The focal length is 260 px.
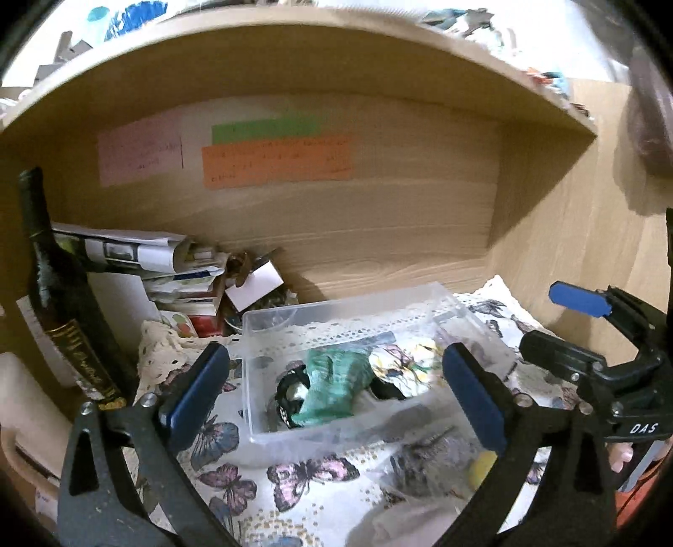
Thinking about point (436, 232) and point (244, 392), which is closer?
point (244, 392)

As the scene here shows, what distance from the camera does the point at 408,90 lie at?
0.268m

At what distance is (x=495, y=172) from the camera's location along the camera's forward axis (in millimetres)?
410

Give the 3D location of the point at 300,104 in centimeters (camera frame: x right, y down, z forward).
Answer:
(-4.6, -22.6, 29.0)

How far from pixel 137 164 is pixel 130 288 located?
186mm

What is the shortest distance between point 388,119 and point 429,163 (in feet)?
0.335

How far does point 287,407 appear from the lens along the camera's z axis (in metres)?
0.210

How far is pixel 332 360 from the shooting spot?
24.8 centimetres

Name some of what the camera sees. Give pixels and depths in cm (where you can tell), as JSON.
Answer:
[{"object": "yellow round sponge", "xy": [482, 465], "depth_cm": 16.7}, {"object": "dark wine bottle", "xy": [59, 295]}, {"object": "butterfly-print cloth", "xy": [311, 476], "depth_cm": 17.7}, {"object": "clear plastic box", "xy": [253, 379]}, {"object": "floral white scrunchie", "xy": [404, 366], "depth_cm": 23.8}, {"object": "green scrunchie", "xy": [332, 387], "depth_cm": 21.7}]

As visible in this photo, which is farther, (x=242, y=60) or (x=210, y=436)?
(x=210, y=436)

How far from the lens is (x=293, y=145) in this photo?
31.8cm

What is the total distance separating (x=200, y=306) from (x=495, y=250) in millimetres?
543

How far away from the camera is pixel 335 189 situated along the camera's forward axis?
364 mm

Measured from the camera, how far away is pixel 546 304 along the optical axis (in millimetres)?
355

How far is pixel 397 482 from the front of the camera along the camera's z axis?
6.61 inches

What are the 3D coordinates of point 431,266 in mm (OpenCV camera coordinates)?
(186, -14, 476)

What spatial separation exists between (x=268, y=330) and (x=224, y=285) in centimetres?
8.1
